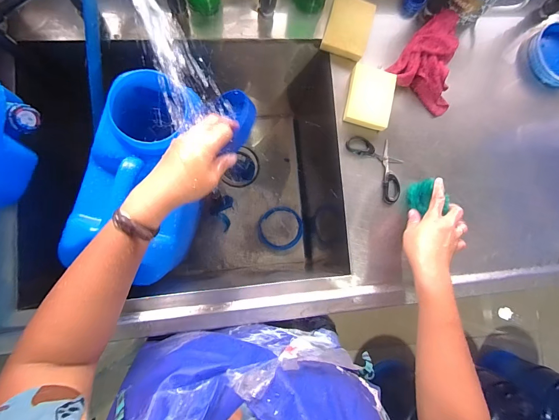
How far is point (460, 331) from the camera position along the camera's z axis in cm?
42.2

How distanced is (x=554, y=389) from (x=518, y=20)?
3.961 feet

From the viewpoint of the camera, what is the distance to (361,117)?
55.9 centimetres

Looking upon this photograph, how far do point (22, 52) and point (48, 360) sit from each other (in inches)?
19.63

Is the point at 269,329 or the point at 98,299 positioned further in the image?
the point at 269,329

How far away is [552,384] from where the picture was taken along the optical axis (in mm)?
1127

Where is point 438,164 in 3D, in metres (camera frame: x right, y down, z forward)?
(0.294, -0.083, 0.591)

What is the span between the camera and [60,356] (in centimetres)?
31.6

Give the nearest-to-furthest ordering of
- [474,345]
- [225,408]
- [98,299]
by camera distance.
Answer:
[225,408]
[98,299]
[474,345]

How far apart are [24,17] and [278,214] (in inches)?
25.03

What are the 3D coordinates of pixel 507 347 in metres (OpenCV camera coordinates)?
(1.033, 0.626, 1.452)

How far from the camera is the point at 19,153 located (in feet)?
1.425

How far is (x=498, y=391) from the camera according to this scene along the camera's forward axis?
1102mm

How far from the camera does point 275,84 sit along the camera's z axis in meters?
0.878

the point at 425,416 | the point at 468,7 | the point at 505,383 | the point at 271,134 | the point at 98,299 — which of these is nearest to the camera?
the point at 98,299

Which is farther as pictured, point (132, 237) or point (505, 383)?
point (505, 383)

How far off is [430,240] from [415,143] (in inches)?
7.54

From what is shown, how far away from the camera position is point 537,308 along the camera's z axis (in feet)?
4.981

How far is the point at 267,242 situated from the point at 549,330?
1507 mm

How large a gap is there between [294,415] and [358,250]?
327 mm

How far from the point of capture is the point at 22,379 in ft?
0.965

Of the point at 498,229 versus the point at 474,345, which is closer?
the point at 498,229

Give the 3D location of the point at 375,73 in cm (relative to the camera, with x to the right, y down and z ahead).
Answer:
(16.5, -23.4, 54.9)
